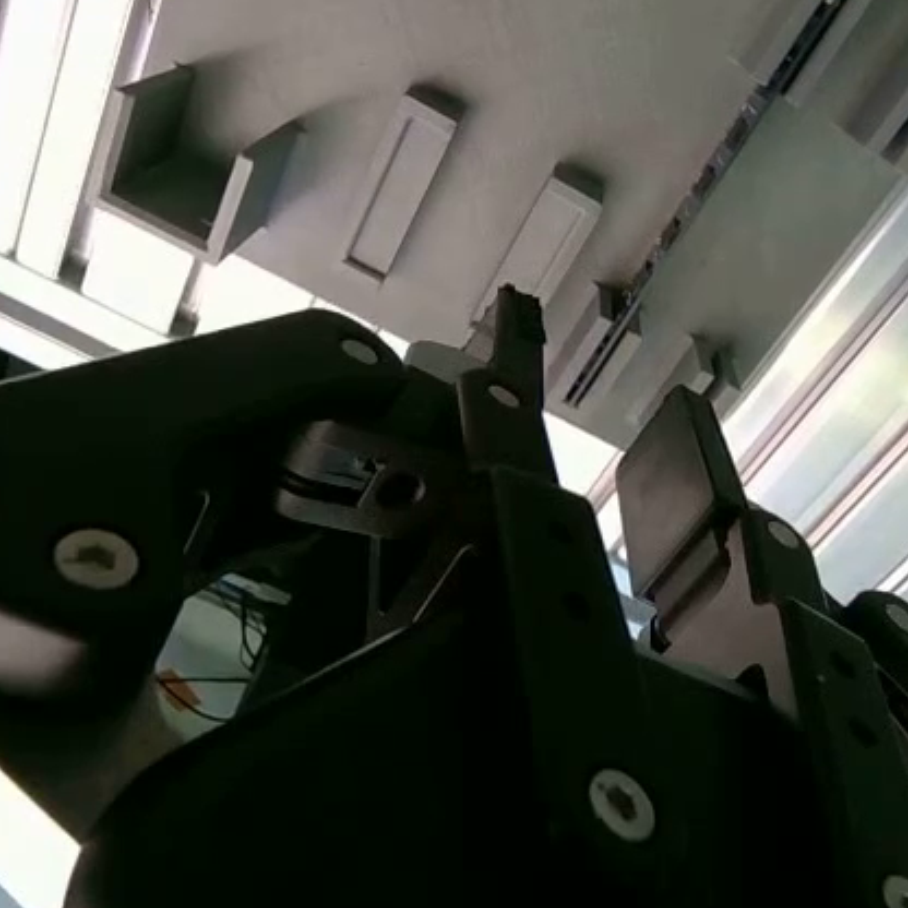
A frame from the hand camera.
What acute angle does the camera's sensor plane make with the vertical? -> 57 degrees
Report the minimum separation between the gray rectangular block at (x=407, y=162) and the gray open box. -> 0.022 meters
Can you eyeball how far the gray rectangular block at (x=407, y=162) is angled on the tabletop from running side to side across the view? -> 65 degrees
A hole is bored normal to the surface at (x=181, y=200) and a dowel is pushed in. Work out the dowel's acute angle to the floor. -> 3 degrees
